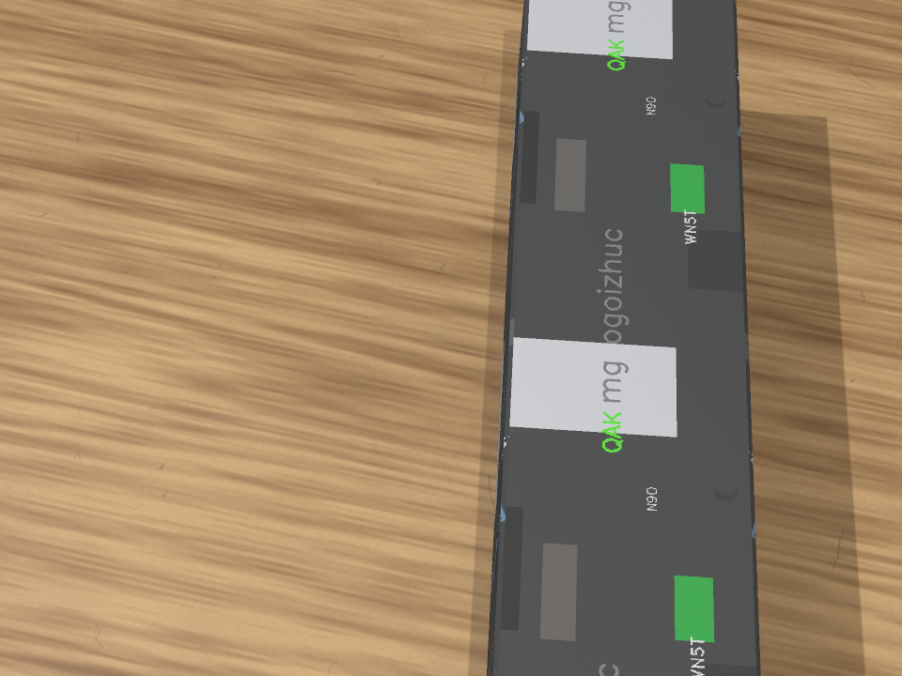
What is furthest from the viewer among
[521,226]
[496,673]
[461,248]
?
[461,248]

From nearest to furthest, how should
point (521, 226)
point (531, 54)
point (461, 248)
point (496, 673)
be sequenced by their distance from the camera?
point (496, 673), point (521, 226), point (531, 54), point (461, 248)

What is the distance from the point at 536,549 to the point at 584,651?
19 mm

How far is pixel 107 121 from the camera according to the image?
0.39 metres

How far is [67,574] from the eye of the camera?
33.2 cm

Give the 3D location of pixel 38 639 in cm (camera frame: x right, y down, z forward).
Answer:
(-7.5, 5.5, 32.5)

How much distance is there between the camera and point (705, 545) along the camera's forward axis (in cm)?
29.6

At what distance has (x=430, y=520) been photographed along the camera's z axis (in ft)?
1.12

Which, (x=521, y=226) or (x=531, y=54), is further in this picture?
(x=531, y=54)

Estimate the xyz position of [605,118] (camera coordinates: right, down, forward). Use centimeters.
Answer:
(3.0, -4.2, 34.4)

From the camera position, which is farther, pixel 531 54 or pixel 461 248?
pixel 461 248

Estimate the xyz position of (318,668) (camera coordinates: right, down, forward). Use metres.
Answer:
(-0.024, 0.060, 0.324)

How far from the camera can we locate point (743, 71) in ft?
1.32

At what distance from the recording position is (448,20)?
1.338 feet

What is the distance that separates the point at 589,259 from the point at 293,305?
0.230 ft

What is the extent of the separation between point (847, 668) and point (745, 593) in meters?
0.05

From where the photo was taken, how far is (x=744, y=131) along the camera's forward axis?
39.3cm

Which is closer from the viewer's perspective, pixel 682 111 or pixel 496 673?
pixel 496 673

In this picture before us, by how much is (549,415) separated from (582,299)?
25mm

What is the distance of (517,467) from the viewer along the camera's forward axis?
30.3 centimetres

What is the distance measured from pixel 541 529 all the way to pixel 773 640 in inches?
2.36

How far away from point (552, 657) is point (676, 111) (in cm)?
11.6

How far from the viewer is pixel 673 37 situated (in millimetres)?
355
